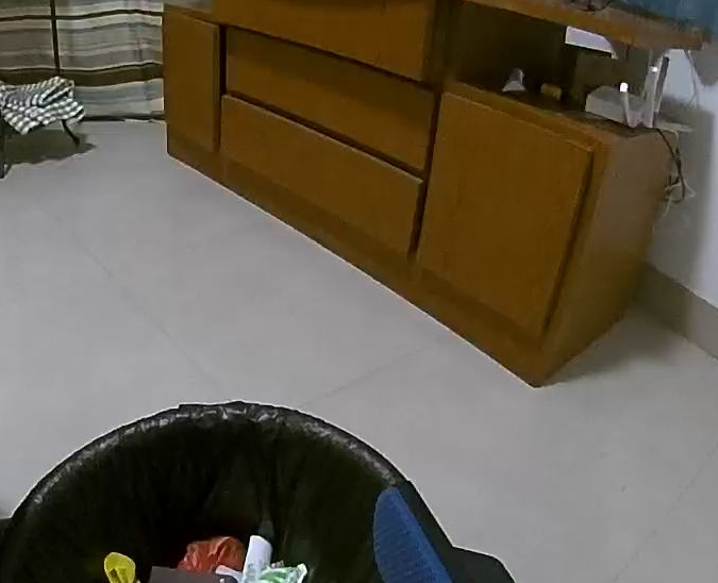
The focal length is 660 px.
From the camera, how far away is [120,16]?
6.611 ft

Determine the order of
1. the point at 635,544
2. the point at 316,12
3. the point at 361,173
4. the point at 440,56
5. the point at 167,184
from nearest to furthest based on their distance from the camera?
the point at 635,544 → the point at 440,56 → the point at 316,12 → the point at 361,173 → the point at 167,184

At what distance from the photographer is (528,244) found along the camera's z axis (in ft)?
3.839

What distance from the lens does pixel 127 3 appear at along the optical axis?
6.560 feet

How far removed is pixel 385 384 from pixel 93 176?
1162 mm

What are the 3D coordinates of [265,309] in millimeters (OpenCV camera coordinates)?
(-198, 37, 1381)

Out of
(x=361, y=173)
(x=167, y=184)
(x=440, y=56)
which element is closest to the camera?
(x=440, y=56)

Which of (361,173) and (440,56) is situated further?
(361,173)

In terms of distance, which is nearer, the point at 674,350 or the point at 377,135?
the point at 377,135

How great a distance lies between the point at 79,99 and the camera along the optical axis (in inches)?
82.10

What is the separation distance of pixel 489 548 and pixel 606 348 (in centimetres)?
66.1

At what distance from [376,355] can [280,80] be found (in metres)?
0.686

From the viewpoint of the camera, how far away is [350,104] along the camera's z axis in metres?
1.365

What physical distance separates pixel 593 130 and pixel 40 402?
1069 millimetres

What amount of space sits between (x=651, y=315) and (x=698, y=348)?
0.154m

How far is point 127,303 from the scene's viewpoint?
1335 mm

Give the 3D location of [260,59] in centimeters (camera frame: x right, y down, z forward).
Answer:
(-21.9, -56.8, 152.5)

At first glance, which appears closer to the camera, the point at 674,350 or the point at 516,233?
the point at 516,233

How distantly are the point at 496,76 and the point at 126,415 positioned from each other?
0.950m

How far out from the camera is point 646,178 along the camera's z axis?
1.209m

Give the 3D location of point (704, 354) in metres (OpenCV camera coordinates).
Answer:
(0.884, 0.139, 1.485)

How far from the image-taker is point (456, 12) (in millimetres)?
1123

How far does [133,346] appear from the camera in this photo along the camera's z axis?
1.216 m
